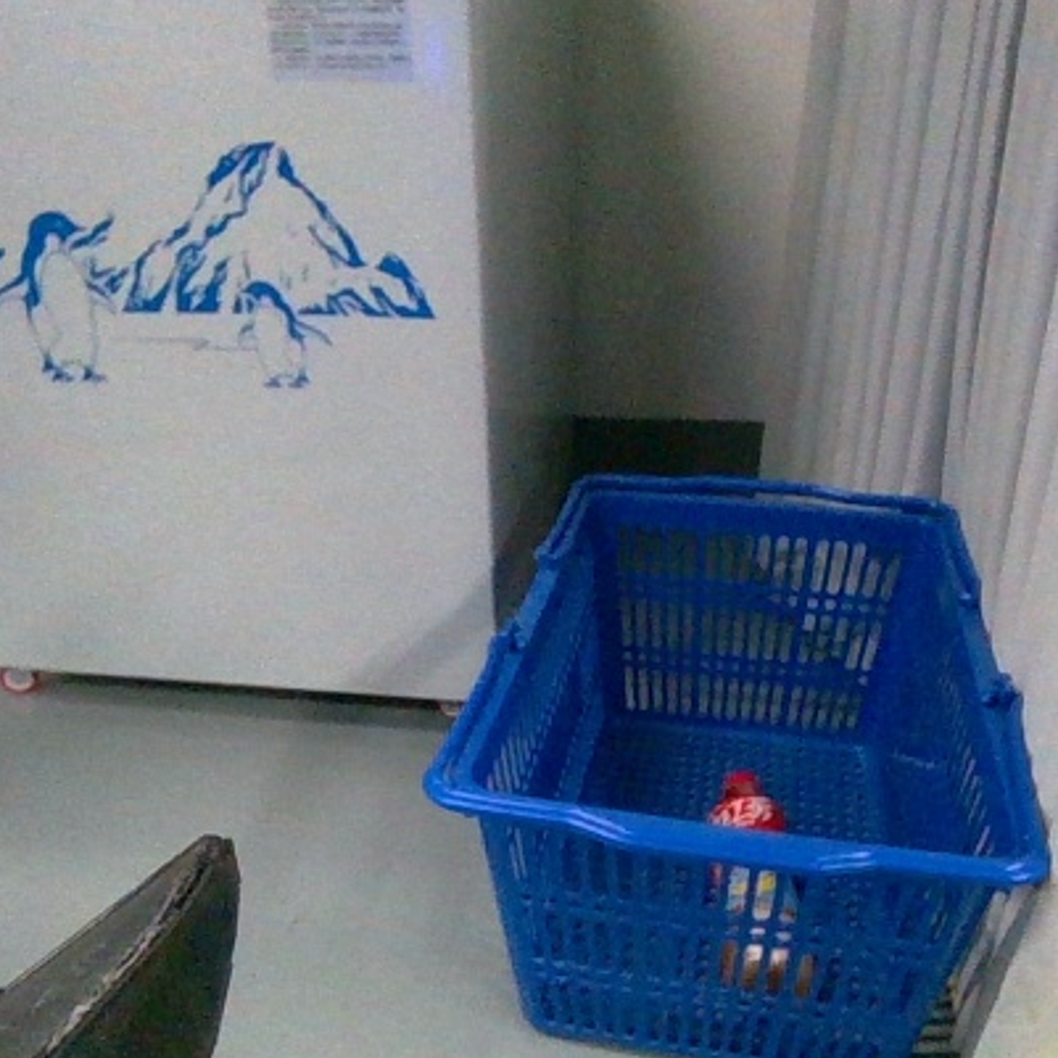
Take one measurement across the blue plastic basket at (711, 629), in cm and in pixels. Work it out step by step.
True size ≈ 32.5 cm
Edges: (456, 722), (1037, 816)
Size in the image = √((1037 - 456)² + (816 - 722)²) = 589 px
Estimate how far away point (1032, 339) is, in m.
0.588
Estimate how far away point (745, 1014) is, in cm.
65.9
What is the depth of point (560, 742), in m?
0.782
